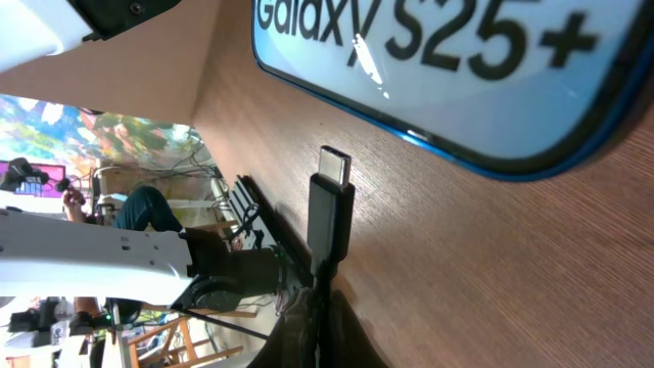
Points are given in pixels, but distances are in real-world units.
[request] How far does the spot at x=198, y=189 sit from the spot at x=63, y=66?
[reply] 196.6cm
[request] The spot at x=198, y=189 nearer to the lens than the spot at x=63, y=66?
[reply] nope
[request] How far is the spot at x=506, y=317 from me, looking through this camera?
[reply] 25.8cm
